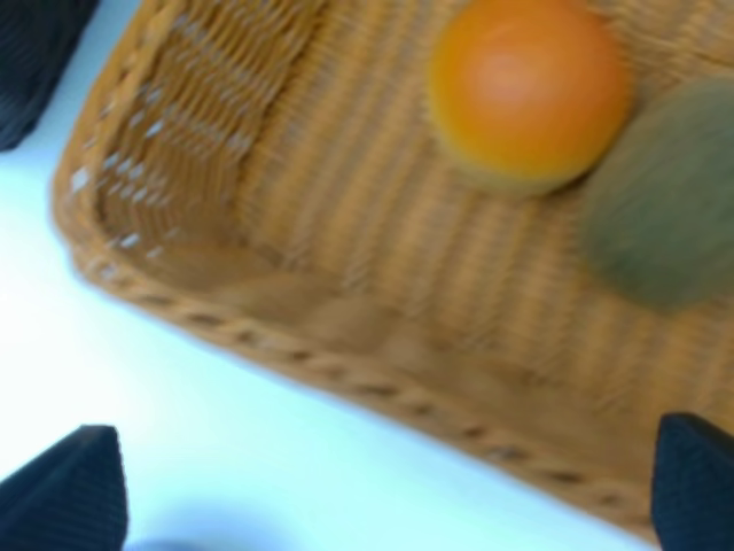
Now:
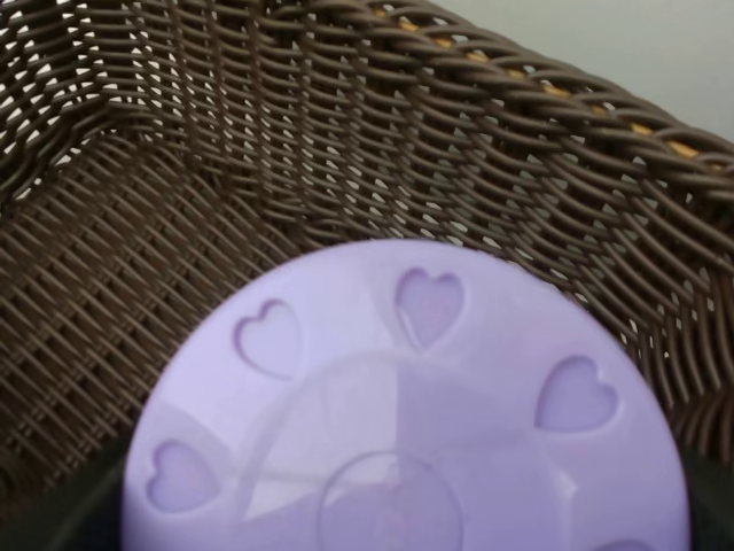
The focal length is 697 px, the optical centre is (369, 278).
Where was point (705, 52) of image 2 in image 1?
out of view
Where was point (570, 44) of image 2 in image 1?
out of view
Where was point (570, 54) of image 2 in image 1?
out of view
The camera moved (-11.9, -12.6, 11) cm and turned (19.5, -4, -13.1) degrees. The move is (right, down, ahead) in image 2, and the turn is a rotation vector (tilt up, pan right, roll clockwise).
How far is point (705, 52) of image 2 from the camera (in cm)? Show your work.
In image 1: out of view, so can't triangulate
Depth: about 31.2 cm
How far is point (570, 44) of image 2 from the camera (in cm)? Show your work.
In image 1: out of view, so can't triangulate
Depth: about 32.5 cm
